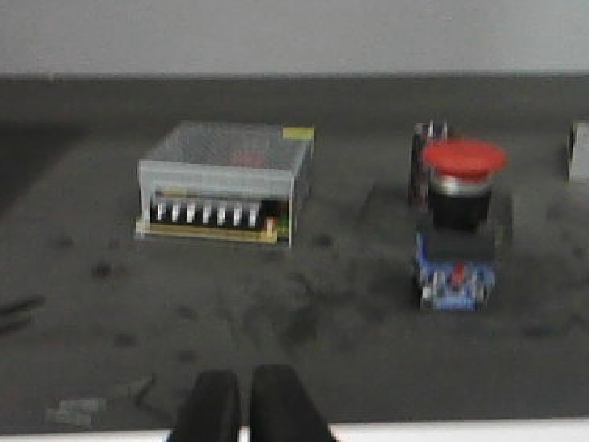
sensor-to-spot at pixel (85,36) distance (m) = 0.93
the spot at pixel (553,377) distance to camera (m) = 0.34
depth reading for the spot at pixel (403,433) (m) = 0.26
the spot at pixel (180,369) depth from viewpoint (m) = 0.33
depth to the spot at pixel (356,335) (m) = 0.37
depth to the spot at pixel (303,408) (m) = 0.10
